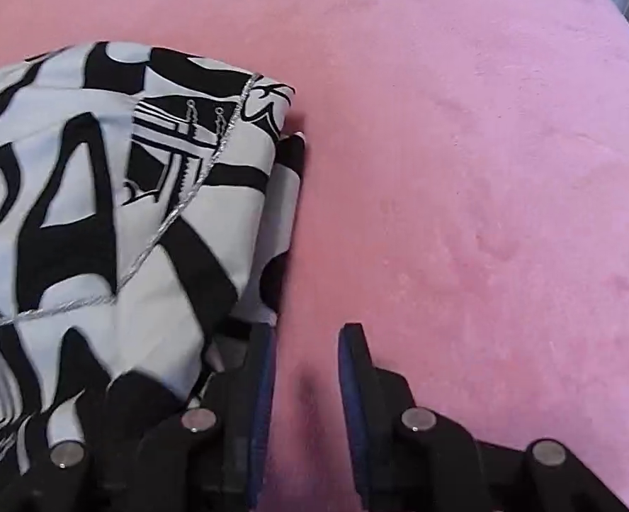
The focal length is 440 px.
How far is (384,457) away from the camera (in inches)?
2.99

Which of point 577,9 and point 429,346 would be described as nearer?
point 429,346

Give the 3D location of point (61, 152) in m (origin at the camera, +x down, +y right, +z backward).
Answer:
(-0.039, -0.099, -0.145)

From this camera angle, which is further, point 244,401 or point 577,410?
point 577,410

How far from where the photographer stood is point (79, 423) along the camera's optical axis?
0.106m

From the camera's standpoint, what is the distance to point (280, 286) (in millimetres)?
158

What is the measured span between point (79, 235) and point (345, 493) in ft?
0.411

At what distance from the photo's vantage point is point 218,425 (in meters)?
0.080

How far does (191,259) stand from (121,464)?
72 mm

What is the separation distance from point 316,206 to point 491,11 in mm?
149

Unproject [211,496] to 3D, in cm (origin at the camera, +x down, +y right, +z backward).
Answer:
(4.4, -1.8, -6.8)

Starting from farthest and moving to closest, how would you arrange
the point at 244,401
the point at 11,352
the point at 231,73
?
1. the point at 231,73
2. the point at 11,352
3. the point at 244,401

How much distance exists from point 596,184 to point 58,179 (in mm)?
216

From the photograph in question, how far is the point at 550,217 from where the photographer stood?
151mm

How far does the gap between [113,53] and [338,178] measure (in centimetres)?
11.9

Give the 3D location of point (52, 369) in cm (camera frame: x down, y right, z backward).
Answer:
(3.8, -8.4, -11.8)

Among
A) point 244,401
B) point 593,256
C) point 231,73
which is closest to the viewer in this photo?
point 244,401

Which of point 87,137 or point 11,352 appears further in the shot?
point 87,137

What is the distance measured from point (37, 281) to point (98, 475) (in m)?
0.087

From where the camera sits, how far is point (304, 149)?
176 mm

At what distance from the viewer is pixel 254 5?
224 mm

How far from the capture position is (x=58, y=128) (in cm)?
14.9

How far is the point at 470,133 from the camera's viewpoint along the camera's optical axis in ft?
0.555
